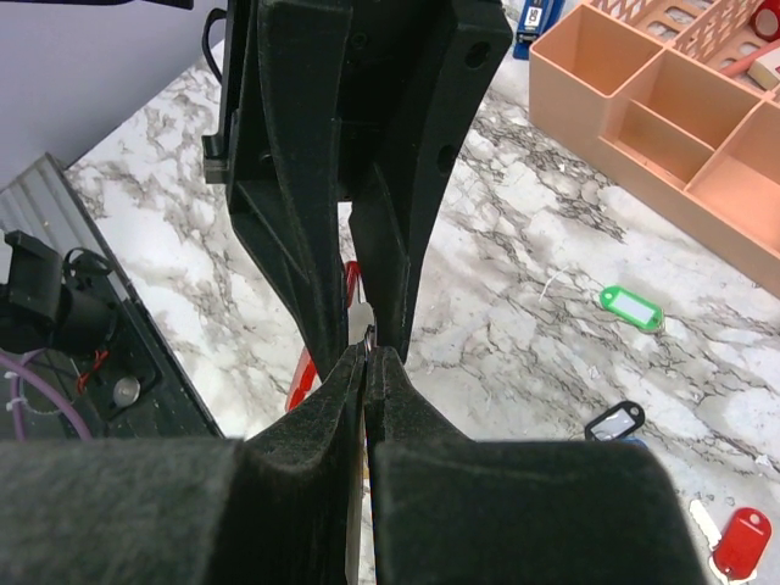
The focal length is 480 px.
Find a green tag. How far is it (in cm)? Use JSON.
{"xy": [618, 301], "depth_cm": 39.0}
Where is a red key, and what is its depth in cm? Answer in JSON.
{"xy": [737, 553], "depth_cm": 31.3}
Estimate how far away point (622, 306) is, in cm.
38.7
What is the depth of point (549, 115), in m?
0.435
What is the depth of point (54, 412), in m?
0.487
